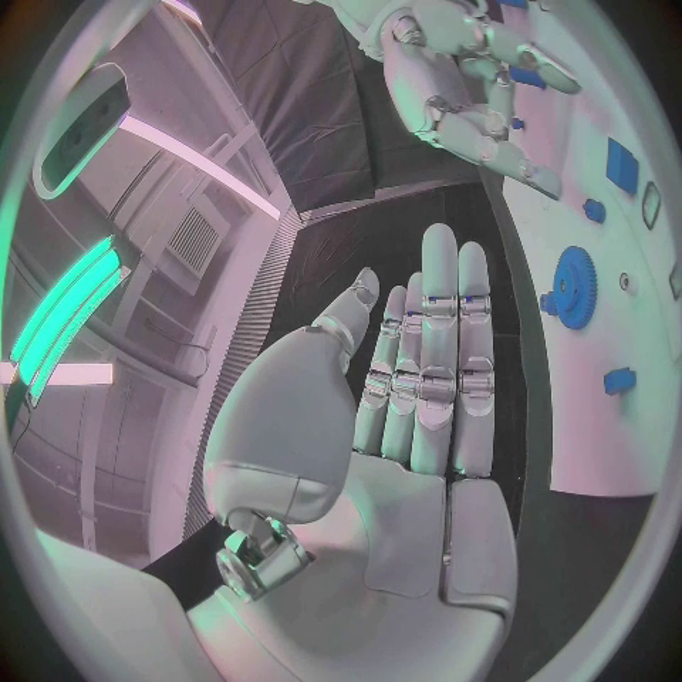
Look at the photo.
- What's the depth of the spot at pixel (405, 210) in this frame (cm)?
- Approx. 101.0 cm.
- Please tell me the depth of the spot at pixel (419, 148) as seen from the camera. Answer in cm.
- Approx. 87.8 cm.
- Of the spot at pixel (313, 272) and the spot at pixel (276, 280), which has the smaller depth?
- The spot at pixel (313, 272).
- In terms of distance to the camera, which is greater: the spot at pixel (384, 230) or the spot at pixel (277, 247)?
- The spot at pixel (277, 247).
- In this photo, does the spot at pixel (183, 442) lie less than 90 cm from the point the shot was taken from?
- No.
